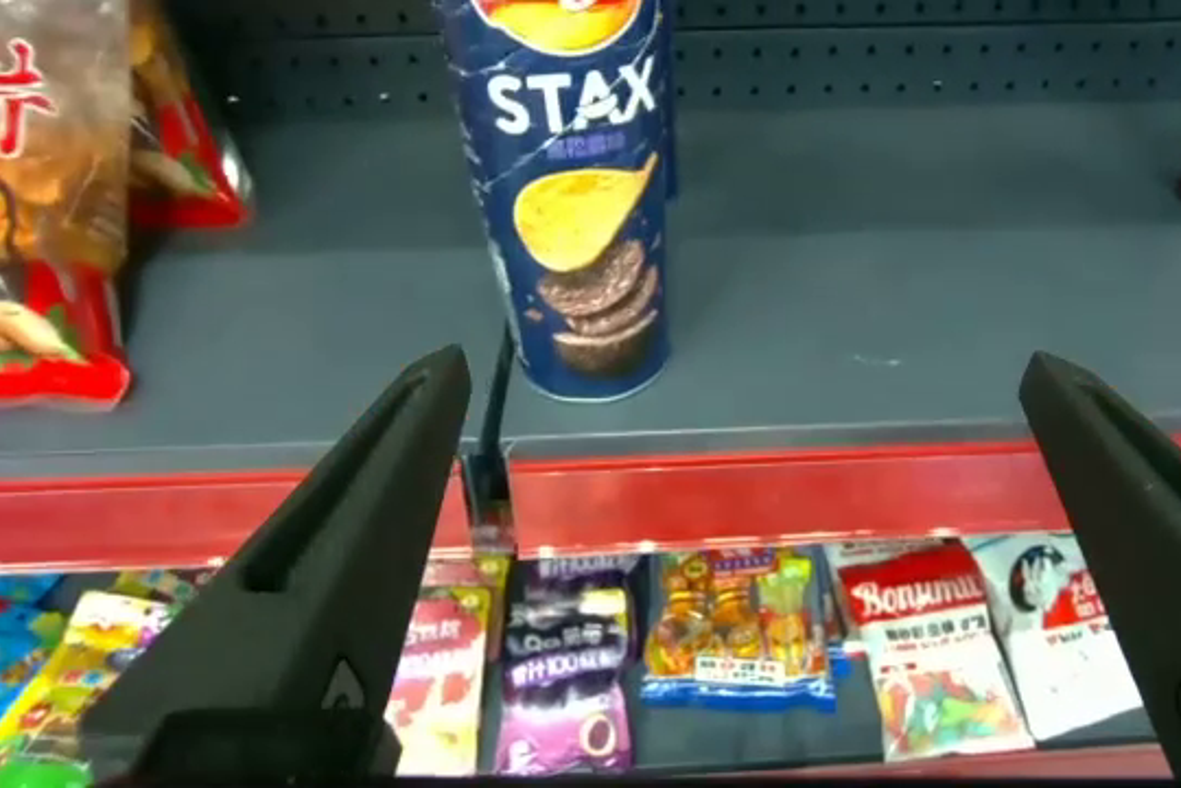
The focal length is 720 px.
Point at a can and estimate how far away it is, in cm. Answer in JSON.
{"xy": [558, 62], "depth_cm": 19.2}
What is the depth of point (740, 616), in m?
0.616
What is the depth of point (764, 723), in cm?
58.0
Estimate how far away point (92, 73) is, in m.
0.317
